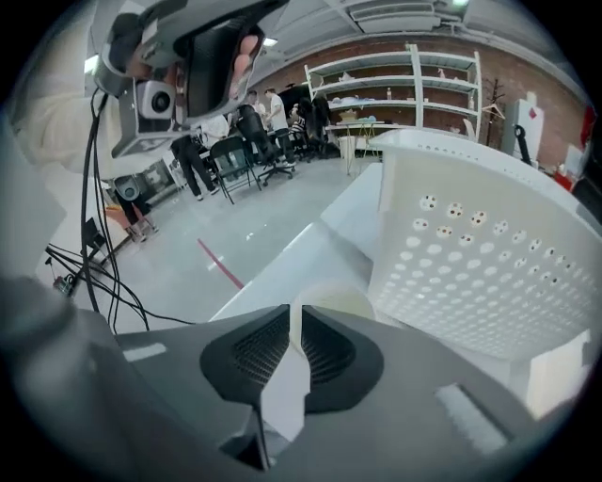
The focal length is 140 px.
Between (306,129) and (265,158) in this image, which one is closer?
(265,158)

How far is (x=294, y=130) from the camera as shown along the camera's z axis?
8.628 ft

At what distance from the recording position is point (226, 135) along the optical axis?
7.295 feet

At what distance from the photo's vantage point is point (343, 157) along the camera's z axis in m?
2.517

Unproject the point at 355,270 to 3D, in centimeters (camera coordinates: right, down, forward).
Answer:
(11.1, 6.6, 26.6)

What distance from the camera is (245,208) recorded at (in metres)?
1.615

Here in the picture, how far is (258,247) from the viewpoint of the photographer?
1.074m

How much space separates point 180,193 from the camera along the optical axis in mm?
3477

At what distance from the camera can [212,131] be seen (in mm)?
2035

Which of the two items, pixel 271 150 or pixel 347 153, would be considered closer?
pixel 271 150

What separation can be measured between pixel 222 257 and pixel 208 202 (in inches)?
60.45

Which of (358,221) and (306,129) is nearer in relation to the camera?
(358,221)

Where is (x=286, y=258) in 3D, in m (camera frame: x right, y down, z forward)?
(-0.028, 0.048, 0.319)

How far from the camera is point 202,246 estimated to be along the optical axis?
1.217m

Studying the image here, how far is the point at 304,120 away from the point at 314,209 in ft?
8.332

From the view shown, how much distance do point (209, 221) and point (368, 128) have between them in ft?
10.179

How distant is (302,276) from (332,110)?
351.5 centimetres

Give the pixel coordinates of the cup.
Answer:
(332, 299)
